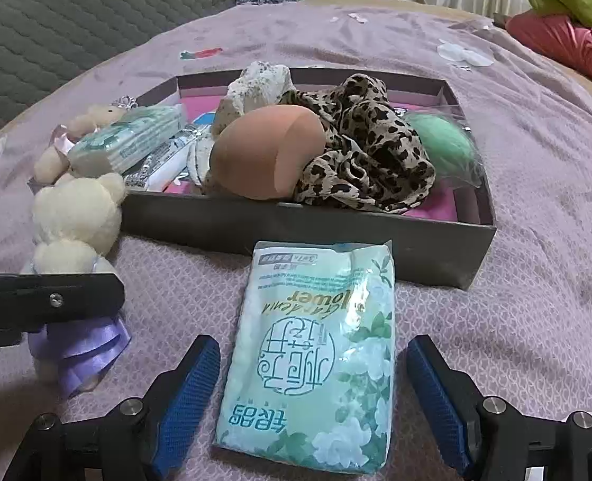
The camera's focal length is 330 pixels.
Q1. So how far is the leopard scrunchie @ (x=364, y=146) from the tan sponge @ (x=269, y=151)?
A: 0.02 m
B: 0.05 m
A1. B: 0.05 m

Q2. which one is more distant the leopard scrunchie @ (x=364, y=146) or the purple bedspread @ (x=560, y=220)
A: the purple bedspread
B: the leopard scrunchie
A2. A: the purple bedspread

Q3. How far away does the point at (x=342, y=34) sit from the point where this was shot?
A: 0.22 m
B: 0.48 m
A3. B: 0.48 m

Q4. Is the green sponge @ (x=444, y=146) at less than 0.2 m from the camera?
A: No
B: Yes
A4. B: Yes

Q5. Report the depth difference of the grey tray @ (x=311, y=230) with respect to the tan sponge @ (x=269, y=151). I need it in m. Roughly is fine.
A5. 0.02 m

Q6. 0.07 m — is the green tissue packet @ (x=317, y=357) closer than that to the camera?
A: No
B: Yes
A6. A: No

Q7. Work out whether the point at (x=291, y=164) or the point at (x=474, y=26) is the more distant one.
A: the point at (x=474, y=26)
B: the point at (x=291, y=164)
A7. A: the point at (x=474, y=26)

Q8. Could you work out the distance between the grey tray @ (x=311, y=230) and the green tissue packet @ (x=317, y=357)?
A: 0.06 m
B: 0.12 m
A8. A: 0.06 m

